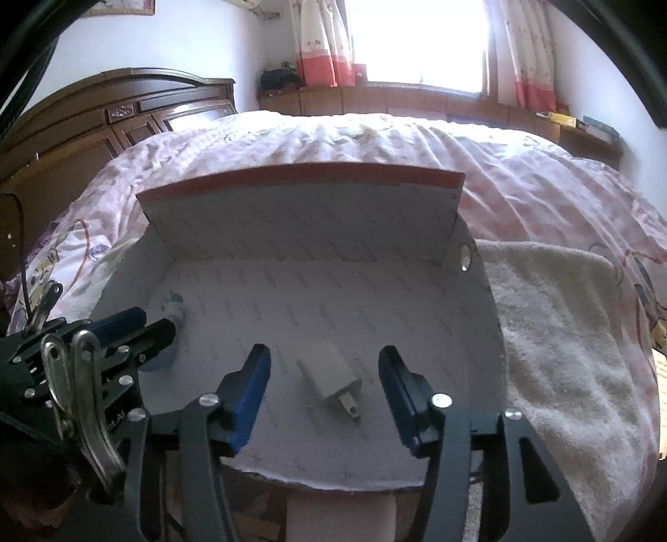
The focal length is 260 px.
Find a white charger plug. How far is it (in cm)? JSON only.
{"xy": [331, 373], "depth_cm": 12.8}
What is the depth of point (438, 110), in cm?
163.0
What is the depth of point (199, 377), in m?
0.158
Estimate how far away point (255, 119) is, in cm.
91.7
